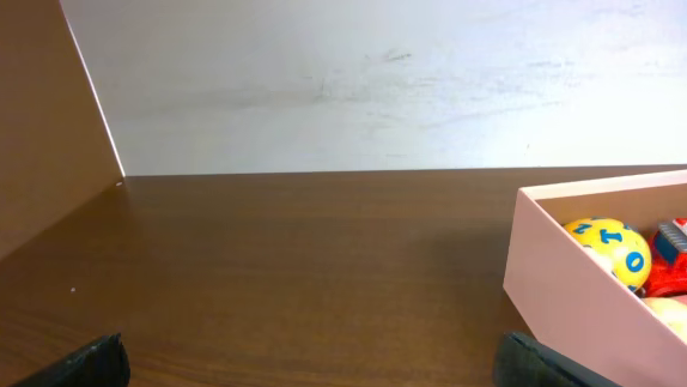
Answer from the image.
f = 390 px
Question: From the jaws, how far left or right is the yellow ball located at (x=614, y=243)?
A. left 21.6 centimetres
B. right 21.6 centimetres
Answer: B. right 21.6 centimetres

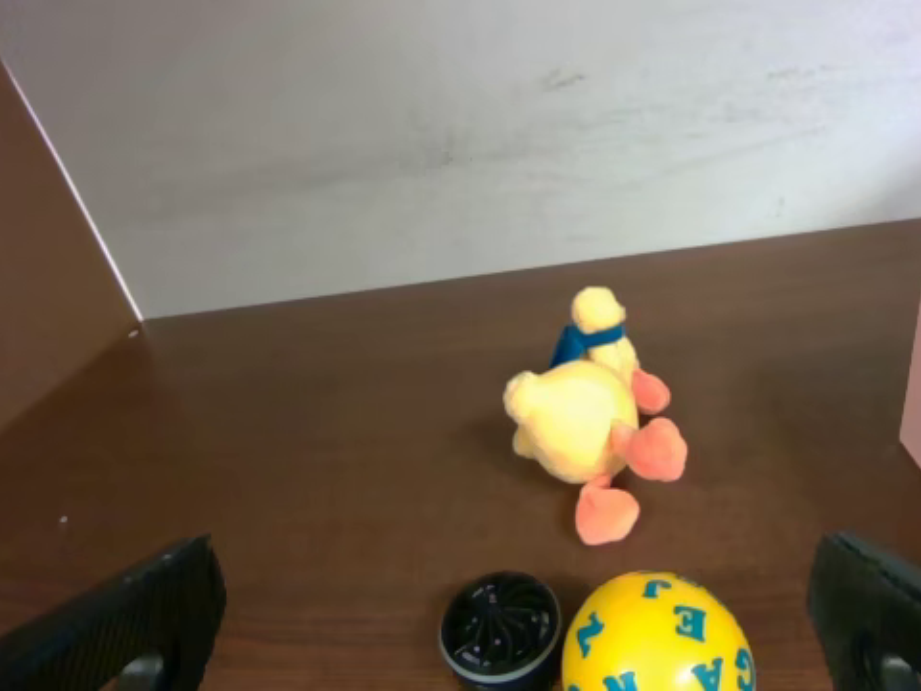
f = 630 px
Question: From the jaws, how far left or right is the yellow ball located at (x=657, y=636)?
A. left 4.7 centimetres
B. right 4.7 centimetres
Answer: B. right 4.7 centimetres

